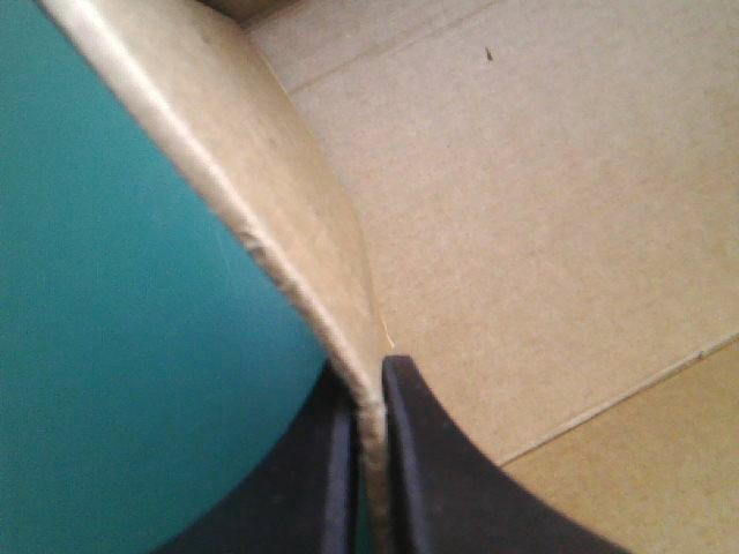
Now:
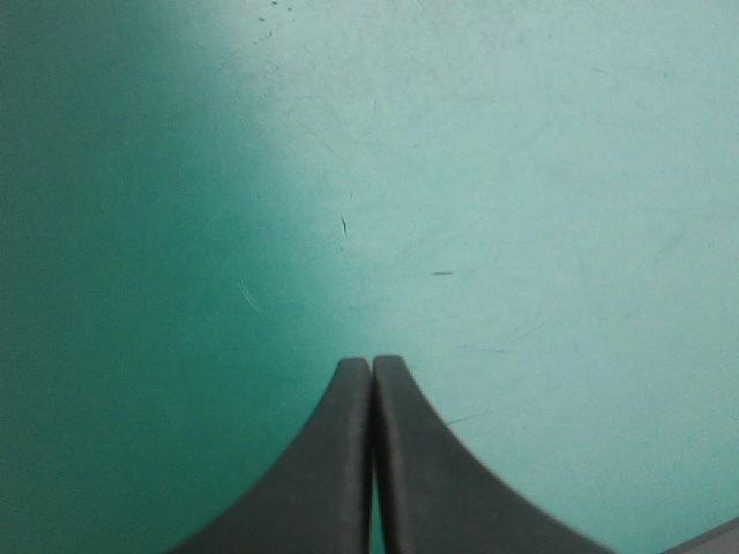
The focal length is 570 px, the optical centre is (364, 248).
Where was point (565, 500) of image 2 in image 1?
out of view
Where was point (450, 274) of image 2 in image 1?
out of view
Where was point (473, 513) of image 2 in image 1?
on the gripper
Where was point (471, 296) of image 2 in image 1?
out of view
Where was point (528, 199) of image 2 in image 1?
out of view
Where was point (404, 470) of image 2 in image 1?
on the gripper
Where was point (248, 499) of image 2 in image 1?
on the gripper
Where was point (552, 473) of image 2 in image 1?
out of view
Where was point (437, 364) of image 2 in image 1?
out of view
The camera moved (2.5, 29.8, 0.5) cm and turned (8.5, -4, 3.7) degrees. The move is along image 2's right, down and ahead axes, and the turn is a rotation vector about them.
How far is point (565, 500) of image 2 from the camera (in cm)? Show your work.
In image 1: out of view, so can't triangulate
Depth by eye ≈ 21.1 cm
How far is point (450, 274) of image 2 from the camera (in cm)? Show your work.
In image 1: out of view, so can't triangulate
Depth by eye ≈ 24.4 cm
